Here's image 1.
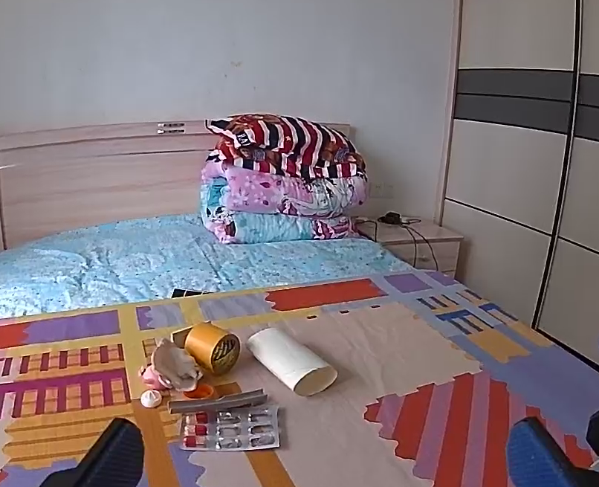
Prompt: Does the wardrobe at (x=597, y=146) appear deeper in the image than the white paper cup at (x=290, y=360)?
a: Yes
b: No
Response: a

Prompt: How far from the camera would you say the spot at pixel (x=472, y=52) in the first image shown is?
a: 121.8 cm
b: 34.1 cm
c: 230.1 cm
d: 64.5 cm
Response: c

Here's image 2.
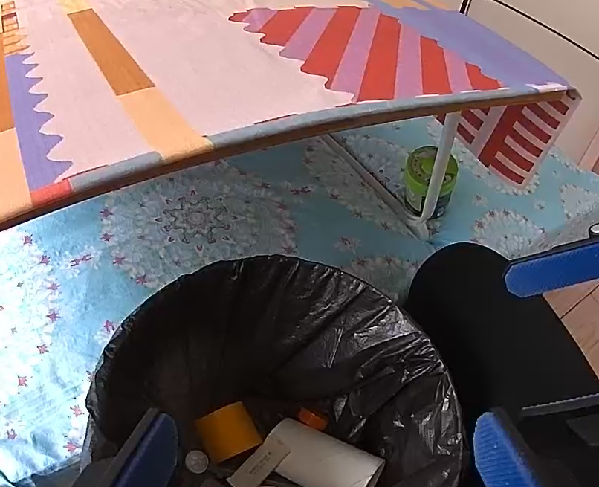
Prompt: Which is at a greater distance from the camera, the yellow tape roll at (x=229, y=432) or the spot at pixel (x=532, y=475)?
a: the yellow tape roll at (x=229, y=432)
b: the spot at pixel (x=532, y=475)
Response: a

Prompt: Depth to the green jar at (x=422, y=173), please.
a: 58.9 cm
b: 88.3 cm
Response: a

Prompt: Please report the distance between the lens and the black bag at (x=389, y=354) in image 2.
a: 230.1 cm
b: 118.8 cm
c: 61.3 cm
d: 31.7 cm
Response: d

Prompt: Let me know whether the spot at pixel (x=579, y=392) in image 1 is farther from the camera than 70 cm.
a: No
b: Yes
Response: a

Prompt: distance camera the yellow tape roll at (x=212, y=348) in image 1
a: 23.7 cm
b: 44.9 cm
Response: b

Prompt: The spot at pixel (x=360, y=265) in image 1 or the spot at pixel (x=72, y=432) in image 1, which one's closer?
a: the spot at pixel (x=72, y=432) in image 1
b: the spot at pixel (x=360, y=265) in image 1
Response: a

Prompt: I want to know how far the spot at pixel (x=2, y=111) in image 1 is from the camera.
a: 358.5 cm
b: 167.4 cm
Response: b

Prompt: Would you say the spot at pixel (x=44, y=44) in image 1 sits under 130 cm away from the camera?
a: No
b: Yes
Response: a

